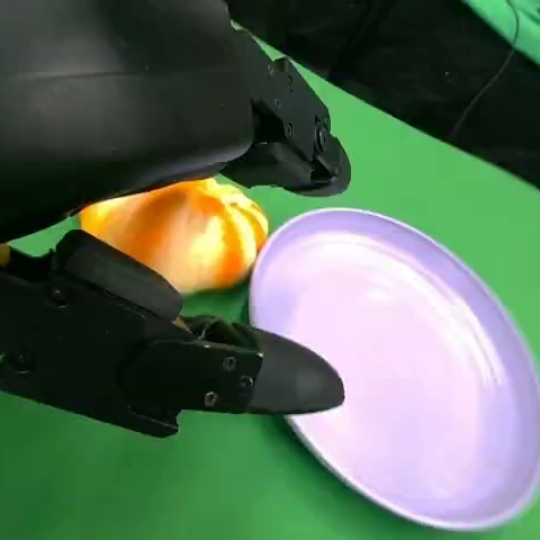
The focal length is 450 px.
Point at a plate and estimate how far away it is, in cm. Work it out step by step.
Location: (440, 430)
Endpoints: (270, 239), (531, 501)
Size in the image = sqrt((531 - 270)^2 + (501 - 239)^2) = 370 px
True size ≈ 19.4 cm
Distance = focal length * true size / size in the image = 450 * 19.4 / 370 = 23.6 cm
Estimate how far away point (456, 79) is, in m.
0.77
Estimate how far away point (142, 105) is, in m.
0.07
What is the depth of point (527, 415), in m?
0.27
